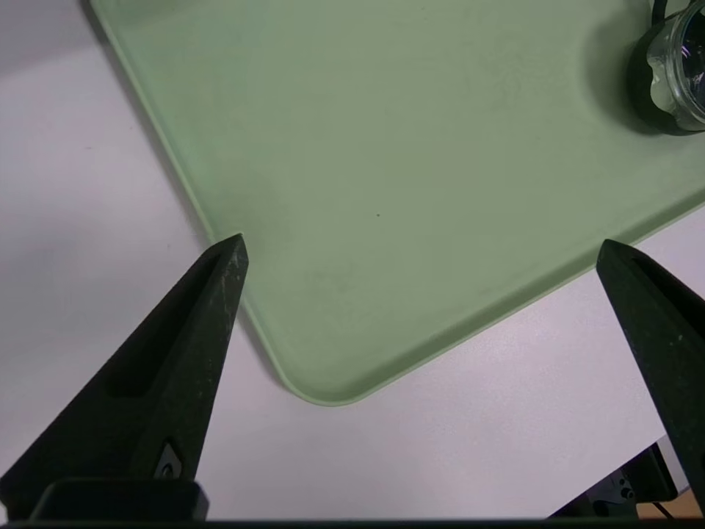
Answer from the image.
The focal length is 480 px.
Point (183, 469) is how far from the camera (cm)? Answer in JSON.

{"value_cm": 8.5}

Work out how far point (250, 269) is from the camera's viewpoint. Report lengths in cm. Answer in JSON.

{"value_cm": 26.2}

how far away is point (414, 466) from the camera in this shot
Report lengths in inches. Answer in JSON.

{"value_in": 11.2}

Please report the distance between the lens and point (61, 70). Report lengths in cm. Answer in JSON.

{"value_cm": 24.2}

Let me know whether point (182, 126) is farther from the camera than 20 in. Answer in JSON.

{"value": false}

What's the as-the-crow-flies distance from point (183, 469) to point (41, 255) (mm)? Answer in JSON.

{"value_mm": 204}

